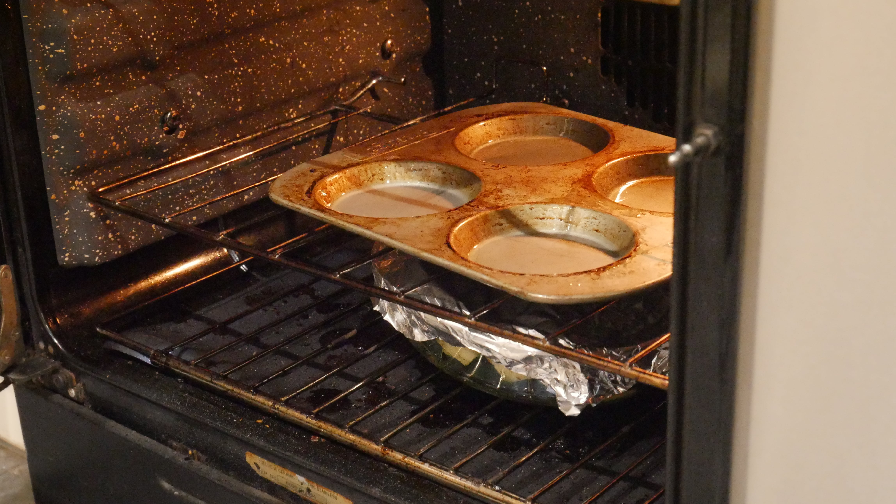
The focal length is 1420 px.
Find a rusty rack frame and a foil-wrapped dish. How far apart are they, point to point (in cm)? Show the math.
Rusty rack frame: at (336, 275), depth ≈ 82.2 cm
Foil-wrapped dish: at (524, 318), depth ≈ 85.8 cm
Gap in the image plane ≈ 11.4 cm
Depth gap = 85.8 - 82.2 = 3.6 cm
Straight-line distance = √(gap in the image plane² + depth gap²) = √(11.4² + 3.6²) = 12.0 cm
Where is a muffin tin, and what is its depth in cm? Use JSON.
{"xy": [499, 196], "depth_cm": 87.0}
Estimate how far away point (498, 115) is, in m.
1.00
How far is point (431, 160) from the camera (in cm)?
93.1
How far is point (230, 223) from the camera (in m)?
1.03
